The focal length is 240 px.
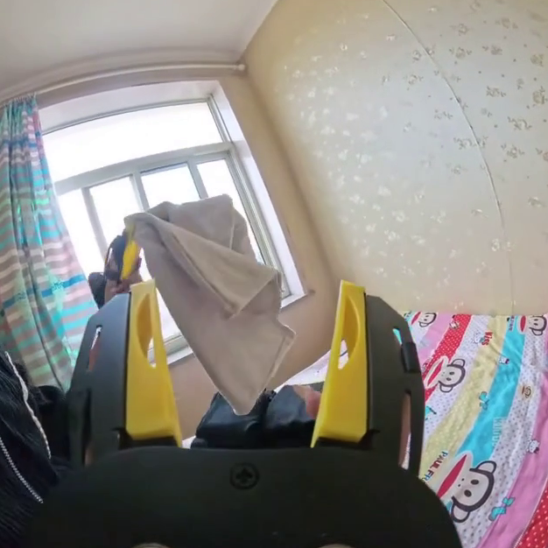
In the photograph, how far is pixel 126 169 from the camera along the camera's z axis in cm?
130.8

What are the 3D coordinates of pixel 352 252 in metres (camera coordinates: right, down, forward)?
(0.518, -0.143, 1.575)

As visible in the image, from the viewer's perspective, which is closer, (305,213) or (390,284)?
(390,284)

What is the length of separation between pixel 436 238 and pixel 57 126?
2.42m

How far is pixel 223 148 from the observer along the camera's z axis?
168.7 centimetres

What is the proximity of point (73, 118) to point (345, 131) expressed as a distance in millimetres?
1787

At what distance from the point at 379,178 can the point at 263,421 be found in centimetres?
128.1

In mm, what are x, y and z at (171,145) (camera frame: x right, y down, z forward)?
(-715, -936, 1522)

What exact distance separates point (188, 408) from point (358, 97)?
6.544ft

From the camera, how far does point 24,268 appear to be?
29.25 inches

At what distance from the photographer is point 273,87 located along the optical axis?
150.9cm

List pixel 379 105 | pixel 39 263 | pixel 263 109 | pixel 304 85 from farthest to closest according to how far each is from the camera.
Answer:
pixel 263 109, pixel 304 85, pixel 379 105, pixel 39 263

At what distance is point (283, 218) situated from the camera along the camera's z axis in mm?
1667

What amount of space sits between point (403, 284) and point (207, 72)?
201.0cm

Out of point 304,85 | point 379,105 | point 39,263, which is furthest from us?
point 304,85

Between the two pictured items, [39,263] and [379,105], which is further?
[379,105]

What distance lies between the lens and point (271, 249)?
1.79 meters

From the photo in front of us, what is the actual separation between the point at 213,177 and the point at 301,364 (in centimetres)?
147.9

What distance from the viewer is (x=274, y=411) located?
0.70 metres

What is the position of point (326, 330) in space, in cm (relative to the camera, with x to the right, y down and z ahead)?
(38.7, 40.8, 174.4)

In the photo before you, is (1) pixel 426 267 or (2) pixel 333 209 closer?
(1) pixel 426 267

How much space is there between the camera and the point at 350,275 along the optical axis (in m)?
1.65

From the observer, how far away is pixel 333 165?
1.44 meters
